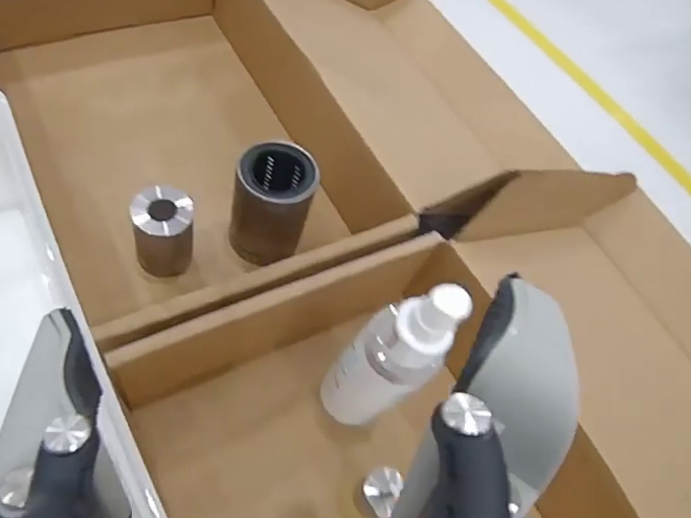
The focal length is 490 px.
From the small white bottle seen at x=404, y=346, how far is the metal cylindrical bearing seen at x=277, y=178, in cm? Leave out the unit.
Answer:
16.2
Determine whether the metal cylindrical bearing seen at x=277, y=178 is narrower than 11 cm. (yes/no)
Answer:
yes
Need the closer of the small white bottle and the metal cylindrical bearing seen at x=277, y=178 to the camera.
Answer:
small white bottle
Could you tell me how long the metal cylindrical bearing seen at x=277, y=178 is in the real world, in cm? Leave out the unit.
Answer:
8.4
